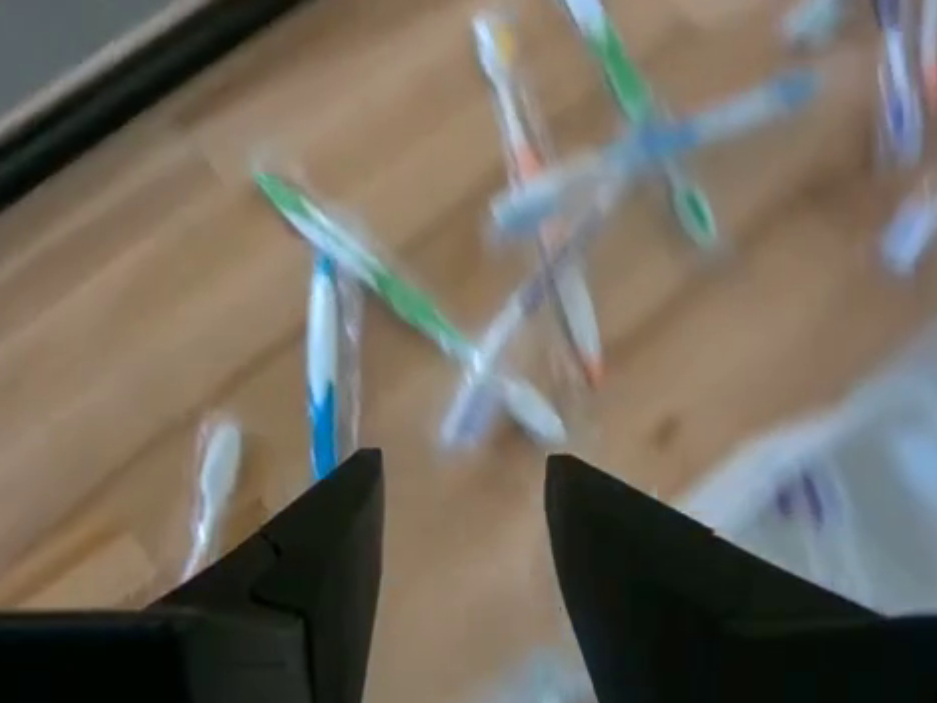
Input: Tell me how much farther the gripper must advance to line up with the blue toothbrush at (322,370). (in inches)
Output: 6.8
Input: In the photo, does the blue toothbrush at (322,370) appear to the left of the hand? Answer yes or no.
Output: Yes
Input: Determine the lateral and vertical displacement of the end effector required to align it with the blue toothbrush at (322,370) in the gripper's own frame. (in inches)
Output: 1.9 left, 1.8 down
